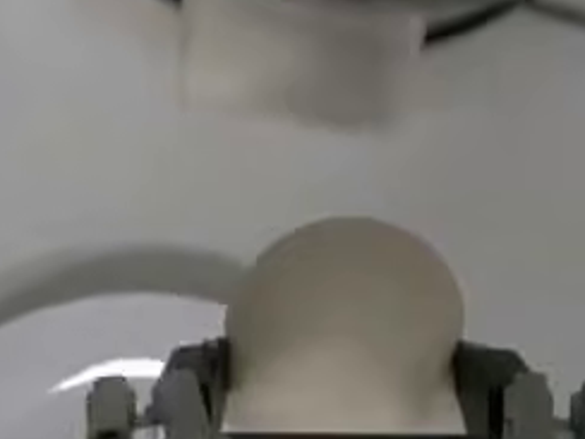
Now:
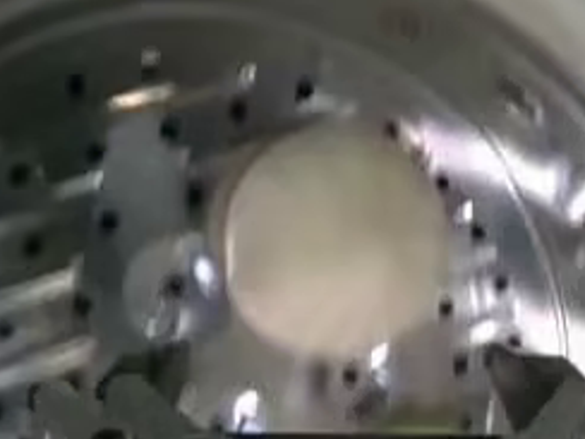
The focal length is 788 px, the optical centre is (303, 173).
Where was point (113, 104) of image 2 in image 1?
out of view
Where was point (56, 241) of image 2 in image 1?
out of view
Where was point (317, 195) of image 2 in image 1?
out of view
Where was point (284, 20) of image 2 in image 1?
out of view
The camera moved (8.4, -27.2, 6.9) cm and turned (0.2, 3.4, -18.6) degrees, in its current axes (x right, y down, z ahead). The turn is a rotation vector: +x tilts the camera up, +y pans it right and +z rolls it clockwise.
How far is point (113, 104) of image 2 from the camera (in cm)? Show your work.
In image 1: out of view, so can't triangulate
Depth by eye ≈ 25.3 cm
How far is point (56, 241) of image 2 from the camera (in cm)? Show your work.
In image 1: out of view, so can't triangulate
Depth by eye ≈ 24.9 cm
